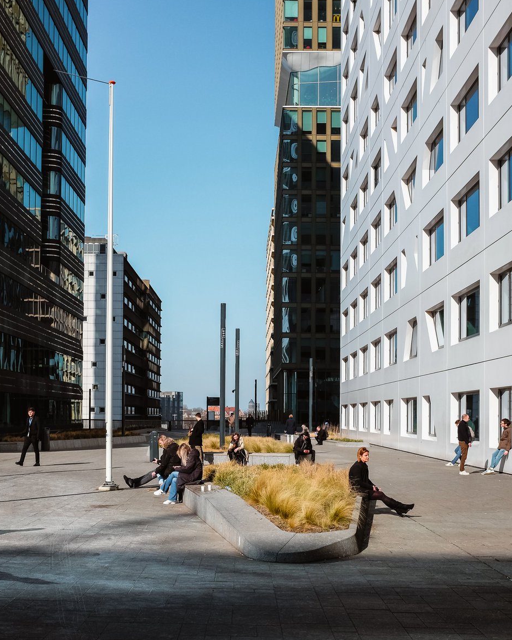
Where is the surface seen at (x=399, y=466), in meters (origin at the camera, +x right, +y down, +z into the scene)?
(4.73, 4.83, 25.57)

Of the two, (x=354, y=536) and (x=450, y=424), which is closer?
(x=354, y=536)

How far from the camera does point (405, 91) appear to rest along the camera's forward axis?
37.5 meters

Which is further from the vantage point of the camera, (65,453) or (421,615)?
(65,453)

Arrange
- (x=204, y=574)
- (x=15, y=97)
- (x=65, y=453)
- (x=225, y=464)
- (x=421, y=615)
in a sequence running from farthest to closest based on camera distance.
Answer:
(x=15, y=97) → (x=65, y=453) → (x=225, y=464) → (x=204, y=574) → (x=421, y=615)

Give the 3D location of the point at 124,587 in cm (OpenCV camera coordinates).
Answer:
(-133, 272, 790)

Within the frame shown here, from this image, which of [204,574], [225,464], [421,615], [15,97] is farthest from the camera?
[15,97]

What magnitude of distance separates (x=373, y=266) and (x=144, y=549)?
3770cm

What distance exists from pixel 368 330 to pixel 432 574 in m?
40.0

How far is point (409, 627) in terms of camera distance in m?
6.51

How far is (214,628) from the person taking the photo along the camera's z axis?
640cm

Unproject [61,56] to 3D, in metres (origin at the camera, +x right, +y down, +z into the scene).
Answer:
(-14.37, -19.44, 57.52)

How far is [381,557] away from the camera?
979 centimetres

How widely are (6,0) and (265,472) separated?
38.4m

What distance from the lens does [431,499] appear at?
630 inches

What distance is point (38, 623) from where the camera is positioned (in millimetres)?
6474

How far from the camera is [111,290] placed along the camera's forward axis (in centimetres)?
1873

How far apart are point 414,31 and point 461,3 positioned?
28.7 feet

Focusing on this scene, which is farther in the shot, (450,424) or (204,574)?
(450,424)

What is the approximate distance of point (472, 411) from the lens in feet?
87.5

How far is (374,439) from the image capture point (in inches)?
1796

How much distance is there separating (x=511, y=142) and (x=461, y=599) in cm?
1844

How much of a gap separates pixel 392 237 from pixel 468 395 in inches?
579
